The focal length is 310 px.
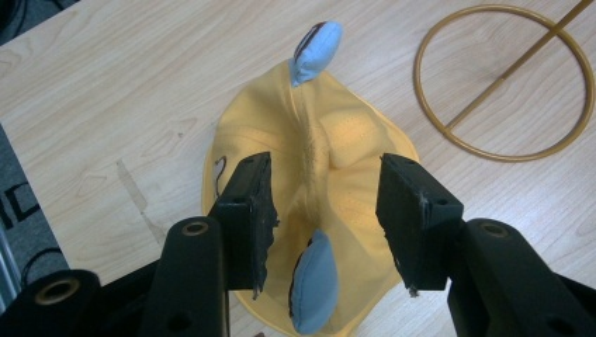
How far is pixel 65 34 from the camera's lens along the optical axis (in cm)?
32.7

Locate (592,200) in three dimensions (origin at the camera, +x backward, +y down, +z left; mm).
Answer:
(-257, 26, -249)

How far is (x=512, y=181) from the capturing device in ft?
0.87

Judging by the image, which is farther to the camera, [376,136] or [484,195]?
[484,195]

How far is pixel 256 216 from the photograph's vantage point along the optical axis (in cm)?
8.2

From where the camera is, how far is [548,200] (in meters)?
0.26

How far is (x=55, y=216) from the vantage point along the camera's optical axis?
0.28 m

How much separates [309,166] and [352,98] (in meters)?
0.09

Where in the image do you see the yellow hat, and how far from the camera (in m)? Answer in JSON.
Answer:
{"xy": [316, 169], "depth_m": 0.141}

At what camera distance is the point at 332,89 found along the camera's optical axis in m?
0.21

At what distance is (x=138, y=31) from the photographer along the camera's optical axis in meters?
0.32

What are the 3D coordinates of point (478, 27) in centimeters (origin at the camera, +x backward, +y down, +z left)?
(-30.0, -14.1, -17.9)

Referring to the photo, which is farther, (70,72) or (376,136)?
(70,72)

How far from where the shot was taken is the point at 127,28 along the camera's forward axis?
1.062 feet

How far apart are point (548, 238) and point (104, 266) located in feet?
1.26

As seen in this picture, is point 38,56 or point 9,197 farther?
point 9,197

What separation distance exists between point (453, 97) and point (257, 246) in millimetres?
272

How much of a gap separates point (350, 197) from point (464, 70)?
20.2 centimetres
